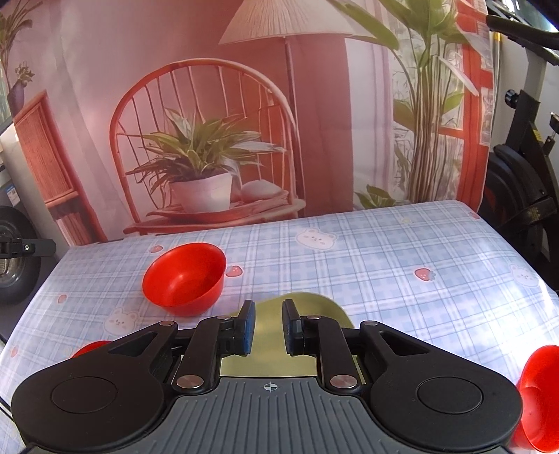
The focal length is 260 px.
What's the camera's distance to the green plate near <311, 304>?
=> About 26.4 centimeters.
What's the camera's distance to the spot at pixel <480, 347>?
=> About 20.9 centimeters.
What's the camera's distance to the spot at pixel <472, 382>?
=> About 4.4 centimeters.
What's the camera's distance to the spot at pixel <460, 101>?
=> About 40.4 centimeters.
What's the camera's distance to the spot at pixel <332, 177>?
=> About 56.1 centimeters.
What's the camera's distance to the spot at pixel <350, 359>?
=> About 6.5 centimeters.
